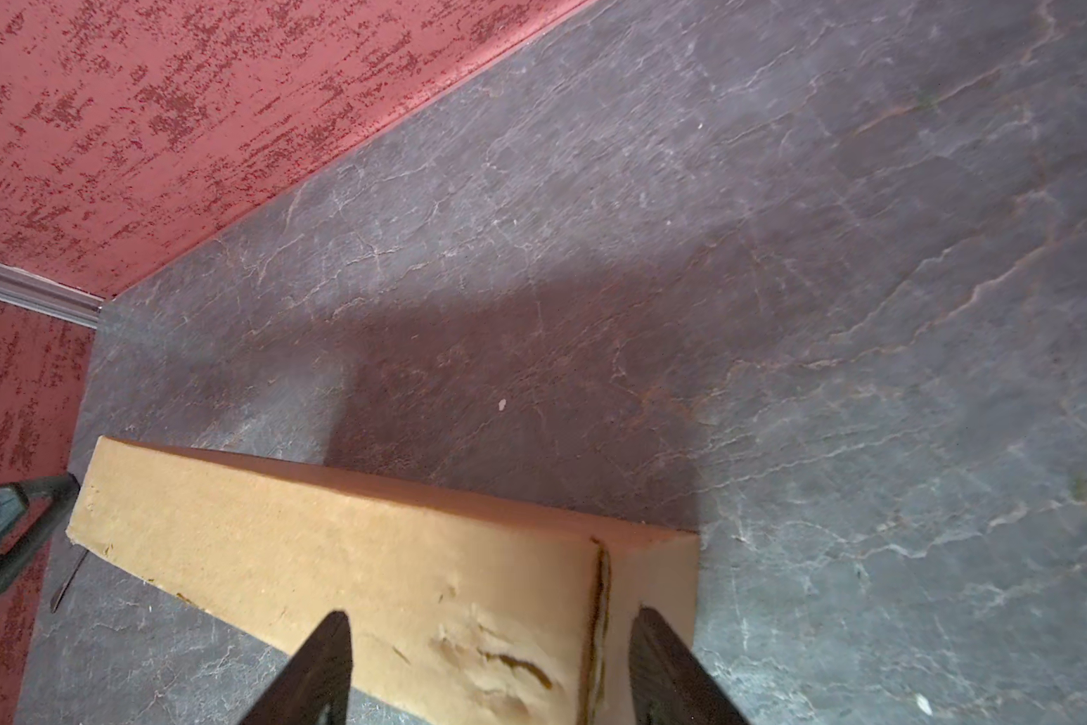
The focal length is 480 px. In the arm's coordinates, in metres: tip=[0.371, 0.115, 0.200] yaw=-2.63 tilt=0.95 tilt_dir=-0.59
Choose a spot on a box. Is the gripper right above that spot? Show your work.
Box: at (493, 595)
Spot straight below the gripper: (527, 625)
Gap right in the picture: about -0.010 m
Gap up in the picture: about 0.005 m
Picture right, in the arm's axes = (cos(yaw), sin(yaw)) = (cos(-2.63), sin(-2.63)) = (-0.872, -0.490)
Picture up, in the arm's axes = (-sin(yaw), cos(yaw)) = (0.490, -0.872)
Move = gap right * picture right + gap up * picture up = -0.010 * (-0.872, -0.490) + 0.005 * (0.490, -0.872) = (0.011, 0.001) m
New position = tip + move = (0.371, 0.115) + (0.011, 0.001) = (0.382, 0.116) m
Distance to move = sqrt(0.011^2 + 0.001^2) = 0.011 m
Lined up (within 0.02 m)? 0.011 < 0.02, so yes
